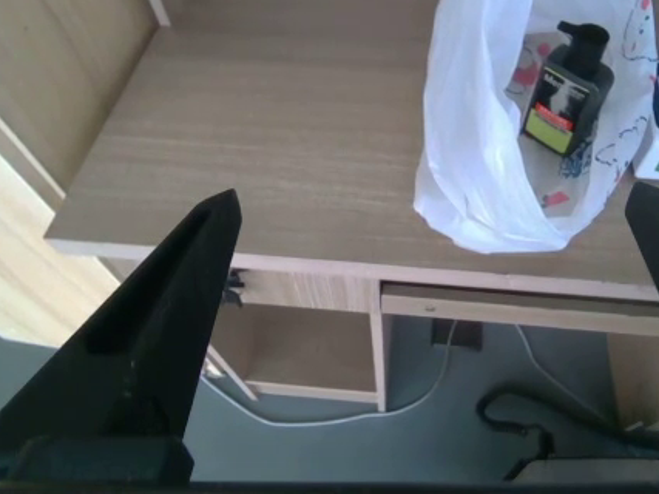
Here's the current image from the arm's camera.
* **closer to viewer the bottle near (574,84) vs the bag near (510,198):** bag
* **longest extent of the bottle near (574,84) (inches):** 4.9
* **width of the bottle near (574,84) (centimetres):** 6.1
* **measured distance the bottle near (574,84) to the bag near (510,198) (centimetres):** 16.9
